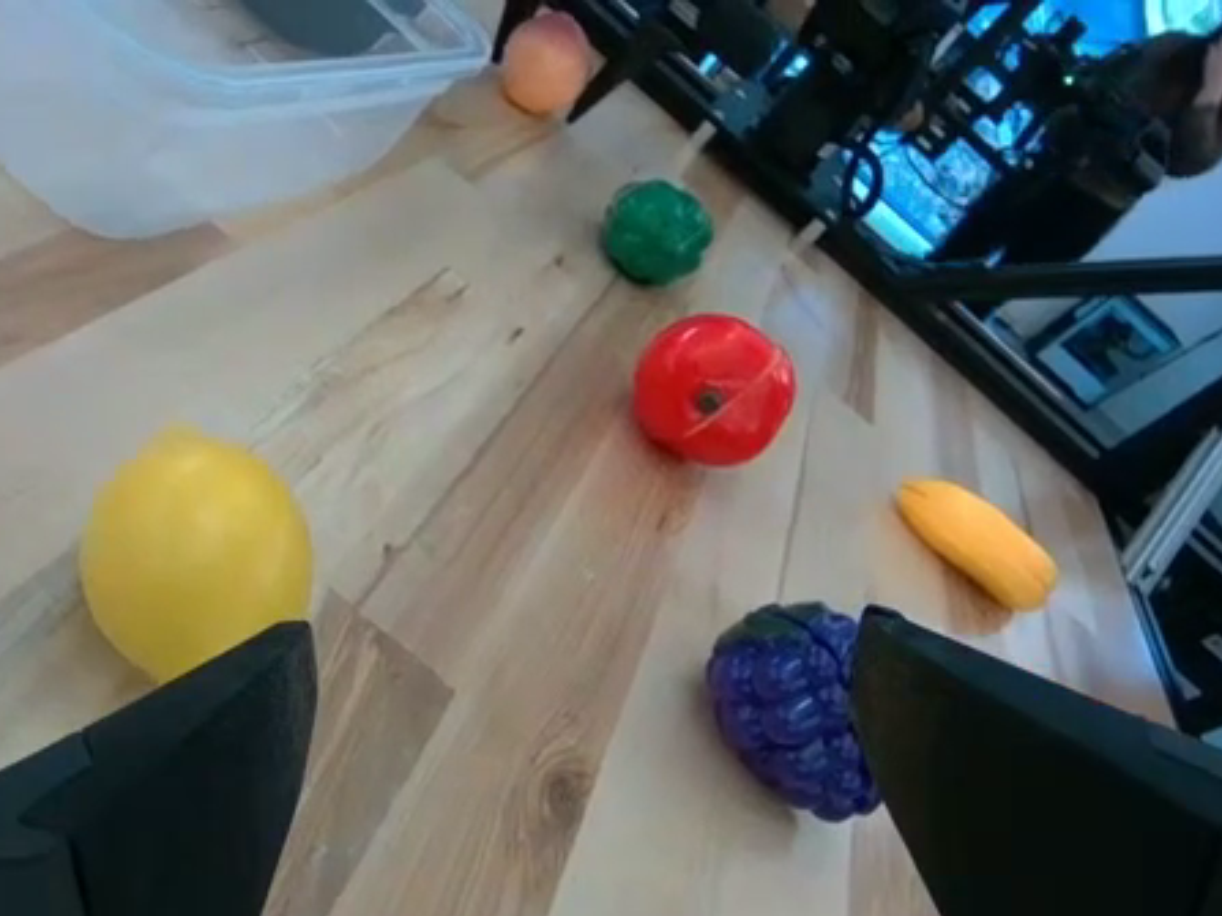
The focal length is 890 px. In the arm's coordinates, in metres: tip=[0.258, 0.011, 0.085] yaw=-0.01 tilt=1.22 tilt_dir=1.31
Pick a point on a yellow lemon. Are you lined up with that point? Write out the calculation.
Yellow lemon: at (198, 534)
Where the gripper would land, going straight down: (259, 904)
Offset right in the picture ≈ -0.037 m
Offset up in the picture ≈ 0.044 m
Picture right, in the arm's axes = (cos(yaw), sin(yaw)) = (cos(-0.01), sin(-0.01)) = (1.000, -0.010)
Picture up, in the arm's axes = (-sin(yaw), cos(yaw)) = (0.010, 1.000)
Move = offset right × picture right + offset up × picture up = -0.037 × (1.000, -0.010) + 0.044 × (0.010, 1.000) = (-0.037, 0.044) m
New position = tip + move = (0.258, 0.011) + (-0.037, 0.044) = (0.221, 0.055) m
Distance to move = √((-0.037)² + 0.044²) = 0.057 m
Lined up (within 0.02 m)? 0.057 ≥ 0.02, so no
